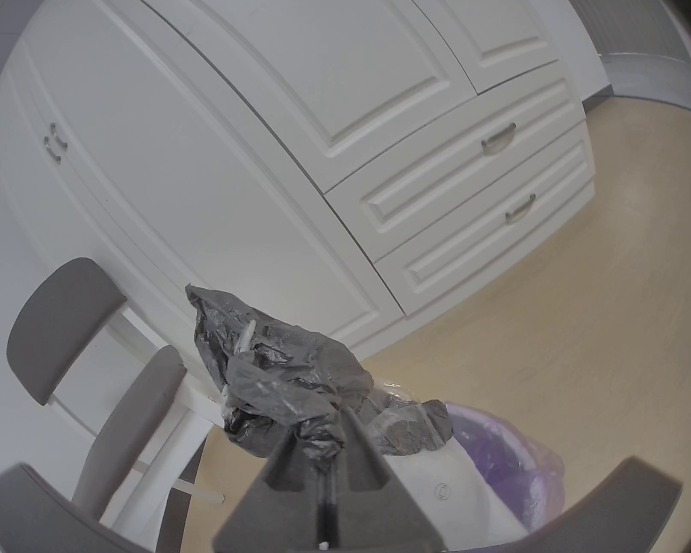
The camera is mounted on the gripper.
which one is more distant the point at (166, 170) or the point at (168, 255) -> point at (168, 255)
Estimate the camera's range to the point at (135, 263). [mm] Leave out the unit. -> 401
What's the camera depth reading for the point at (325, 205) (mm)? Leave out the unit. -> 423
